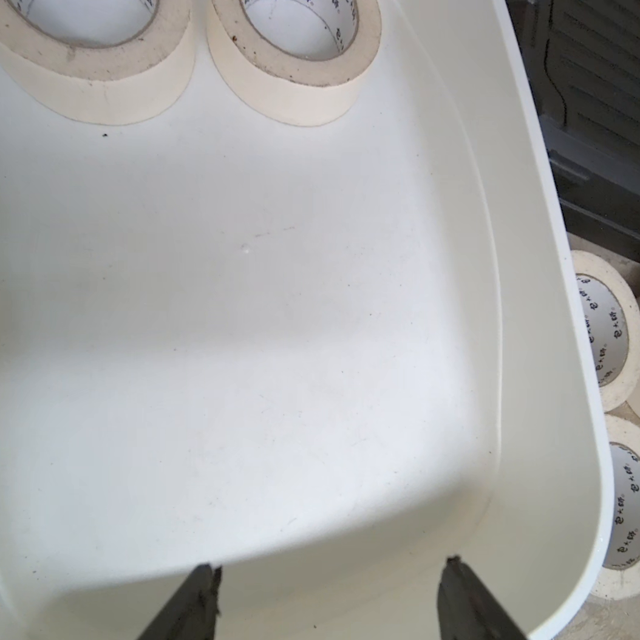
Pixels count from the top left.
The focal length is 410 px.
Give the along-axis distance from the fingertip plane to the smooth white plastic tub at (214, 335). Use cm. 17.1
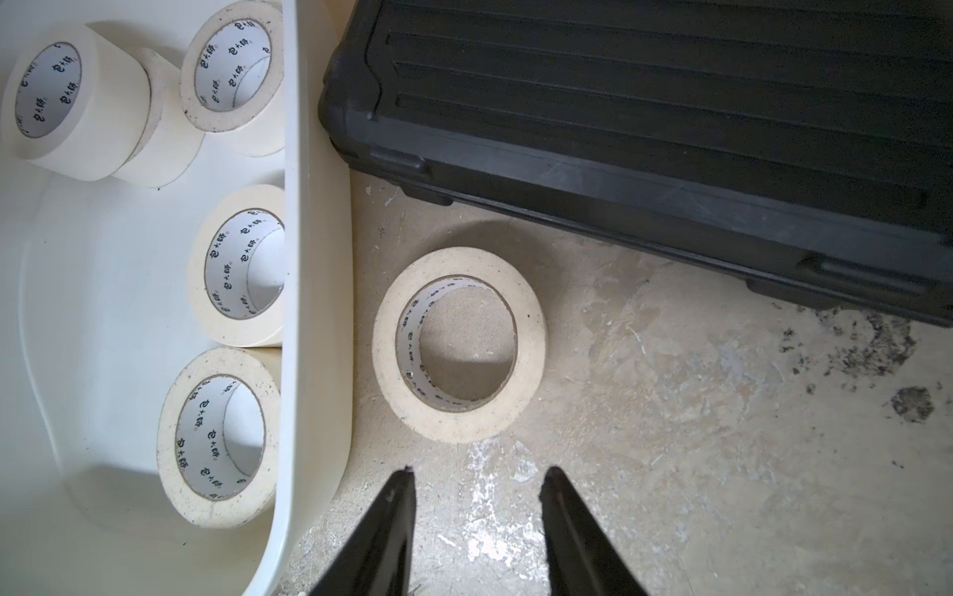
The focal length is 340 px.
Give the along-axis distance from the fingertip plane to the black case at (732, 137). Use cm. 10.2
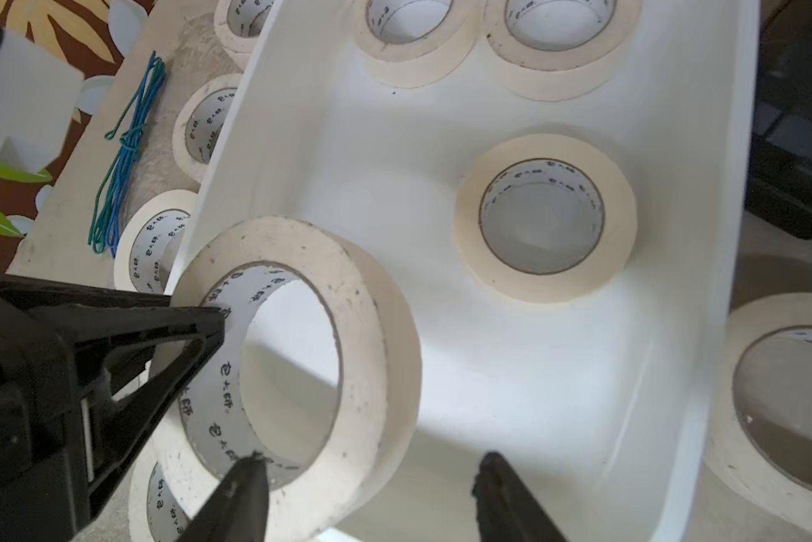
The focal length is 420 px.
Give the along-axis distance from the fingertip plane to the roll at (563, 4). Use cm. 35.7
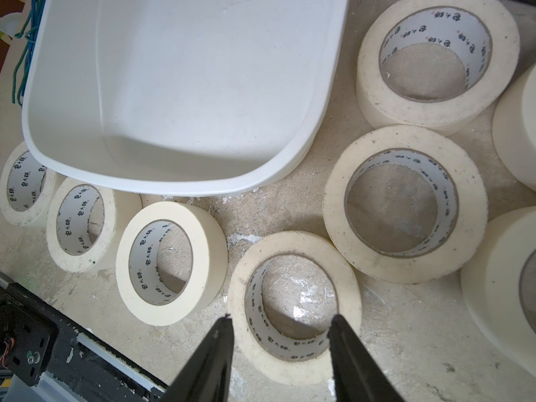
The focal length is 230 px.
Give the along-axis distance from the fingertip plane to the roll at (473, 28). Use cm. 16.2
